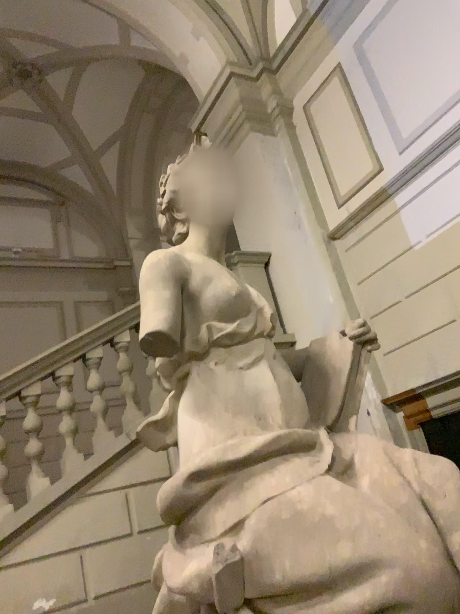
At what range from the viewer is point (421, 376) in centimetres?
403

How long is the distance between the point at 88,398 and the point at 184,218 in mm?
1751

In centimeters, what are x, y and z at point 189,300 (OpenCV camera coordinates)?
(-18, 0, 229)

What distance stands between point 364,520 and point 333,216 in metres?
3.63

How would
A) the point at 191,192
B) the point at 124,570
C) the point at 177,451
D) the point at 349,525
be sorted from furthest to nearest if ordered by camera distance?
the point at 124,570, the point at 191,192, the point at 177,451, the point at 349,525

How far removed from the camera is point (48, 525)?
3.12 metres

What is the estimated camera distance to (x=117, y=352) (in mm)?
3982

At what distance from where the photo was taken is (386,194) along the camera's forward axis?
4.34 meters

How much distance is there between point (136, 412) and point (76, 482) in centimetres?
68

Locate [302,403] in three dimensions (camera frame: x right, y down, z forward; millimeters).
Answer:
(329, 460, 2305)

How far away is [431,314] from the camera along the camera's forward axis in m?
3.94

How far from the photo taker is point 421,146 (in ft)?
13.2

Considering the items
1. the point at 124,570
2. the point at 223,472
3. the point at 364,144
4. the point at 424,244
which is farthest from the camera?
the point at 364,144

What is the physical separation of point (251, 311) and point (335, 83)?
3.41 m

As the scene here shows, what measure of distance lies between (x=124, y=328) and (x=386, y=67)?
122 inches

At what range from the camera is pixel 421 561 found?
157 cm

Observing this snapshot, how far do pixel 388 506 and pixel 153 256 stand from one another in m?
1.40

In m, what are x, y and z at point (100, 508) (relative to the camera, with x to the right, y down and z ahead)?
(-0.83, 1.34, 3.31)

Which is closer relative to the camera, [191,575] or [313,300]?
[191,575]

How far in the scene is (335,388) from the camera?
2445mm

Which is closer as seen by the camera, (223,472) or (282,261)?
(223,472)

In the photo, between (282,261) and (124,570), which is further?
(282,261)

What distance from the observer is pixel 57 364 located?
3.66 m
